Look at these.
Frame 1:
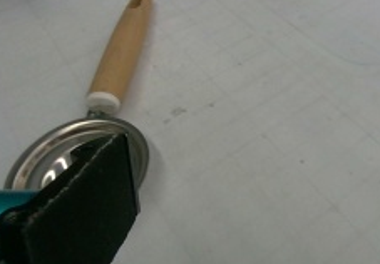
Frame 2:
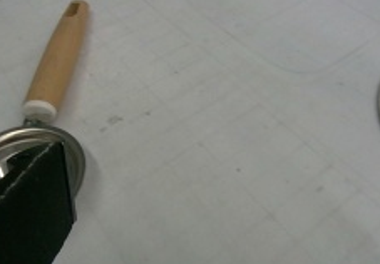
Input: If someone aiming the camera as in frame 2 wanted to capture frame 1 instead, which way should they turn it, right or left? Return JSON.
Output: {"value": "left"}
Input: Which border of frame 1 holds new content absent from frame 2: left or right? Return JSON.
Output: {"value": "left"}
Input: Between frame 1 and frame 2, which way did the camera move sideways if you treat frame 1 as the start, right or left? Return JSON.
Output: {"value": "right"}
